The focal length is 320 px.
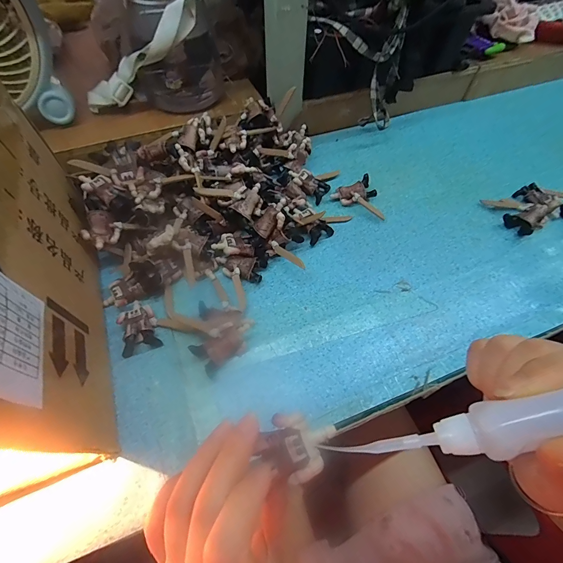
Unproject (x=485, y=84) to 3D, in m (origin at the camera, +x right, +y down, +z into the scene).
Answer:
(0.392, -0.380, 0.612)

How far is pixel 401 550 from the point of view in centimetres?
39.8

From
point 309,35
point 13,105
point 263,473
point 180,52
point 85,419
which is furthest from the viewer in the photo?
point 180,52

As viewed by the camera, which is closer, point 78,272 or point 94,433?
point 94,433

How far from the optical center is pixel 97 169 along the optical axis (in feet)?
1.198

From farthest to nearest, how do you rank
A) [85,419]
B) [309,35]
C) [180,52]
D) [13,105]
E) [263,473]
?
[180,52] > [309,35] > [13,105] > [85,419] > [263,473]

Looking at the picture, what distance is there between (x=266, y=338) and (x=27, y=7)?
1.508 feet

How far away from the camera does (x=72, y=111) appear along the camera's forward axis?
1.429 ft

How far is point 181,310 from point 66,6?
0.741 meters

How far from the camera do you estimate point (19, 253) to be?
0.225m

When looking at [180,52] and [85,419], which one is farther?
[180,52]

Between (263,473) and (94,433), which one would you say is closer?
(263,473)

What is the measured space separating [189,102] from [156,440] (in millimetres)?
447

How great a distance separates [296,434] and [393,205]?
0.372 m

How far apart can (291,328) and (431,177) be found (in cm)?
33.5

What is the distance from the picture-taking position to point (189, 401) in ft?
1.004

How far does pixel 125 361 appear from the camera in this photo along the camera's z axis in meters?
0.326

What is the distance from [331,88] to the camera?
1.701 feet

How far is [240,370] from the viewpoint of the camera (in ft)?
1.058

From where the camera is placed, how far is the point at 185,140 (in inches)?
16.04

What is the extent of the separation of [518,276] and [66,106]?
0.625m

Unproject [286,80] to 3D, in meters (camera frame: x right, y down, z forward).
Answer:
(0.007, -0.274, 0.433)

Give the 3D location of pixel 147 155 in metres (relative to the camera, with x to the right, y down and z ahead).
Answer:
(-0.160, -0.151, 0.380)
